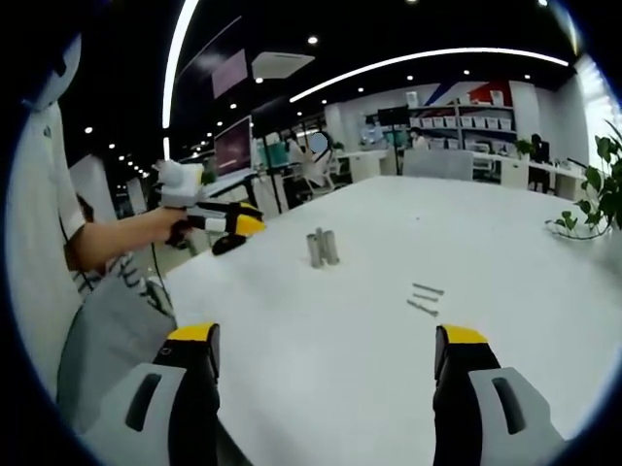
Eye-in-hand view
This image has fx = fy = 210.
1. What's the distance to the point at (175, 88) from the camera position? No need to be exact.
It's roughly 2.26 m from the lens.
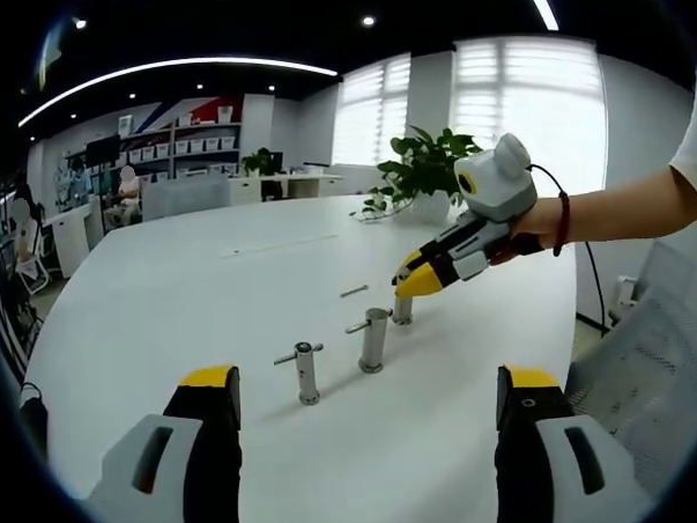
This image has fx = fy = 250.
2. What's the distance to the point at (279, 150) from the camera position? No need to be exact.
It's roughly 4.89 m from the lens.
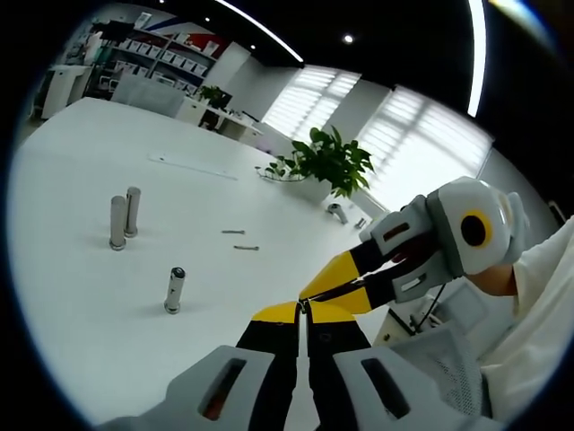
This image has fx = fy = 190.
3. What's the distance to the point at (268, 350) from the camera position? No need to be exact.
It's roughly 0.06 m from the lens.
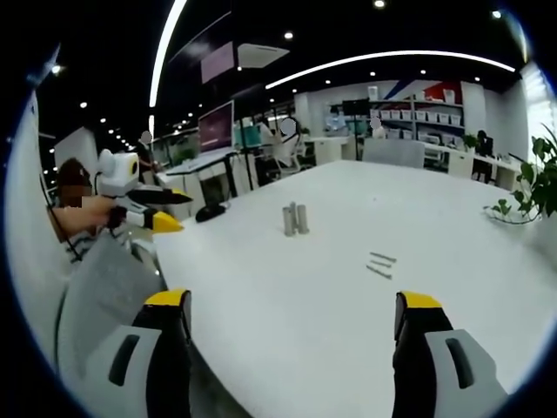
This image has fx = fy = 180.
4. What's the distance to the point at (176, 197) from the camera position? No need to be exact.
It's roughly 0.32 m from the lens.
